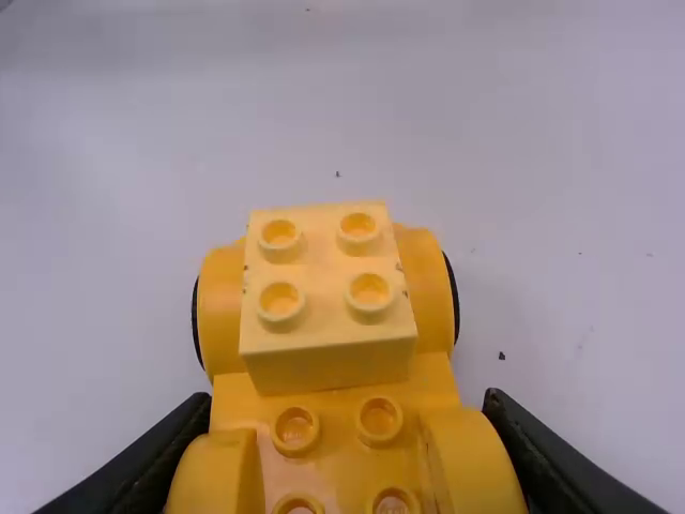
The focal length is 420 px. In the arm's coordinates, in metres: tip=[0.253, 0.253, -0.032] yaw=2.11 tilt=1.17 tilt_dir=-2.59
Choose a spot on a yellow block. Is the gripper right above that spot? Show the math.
Yellow block: pixel (326, 316)
Going straight down, the gripper lands at: (346, 415)
Offset right in the picture ~ -0.002 m
Offset up in the picture ~ 0.007 m
Picture right, in the arm's axes = (cos(yaw), sin(yaw)) = (cos(2.11), sin(2.11)) = (-0.513, 0.858)
Picture up, in the arm's axes = (-sin(yaw), cos(yaw)) = (-0.858, -0.513)
Move = offset right * picture right + offset up * picture up = -0.002 * (-0.513, 0.858) + 0.007 * (-0.858, -0.513) = (-0.005, -0.005) m
Target = tip + move = (0.253, 0.253) + (-0.005, -0.005) = (0.248, 0.248) m
Length of the move = sqrt((-0.005)**2 + (-0.005)**2) = 0.007 m
Lined up (within 0.02 m)? 0.007 < 0.02, so yes
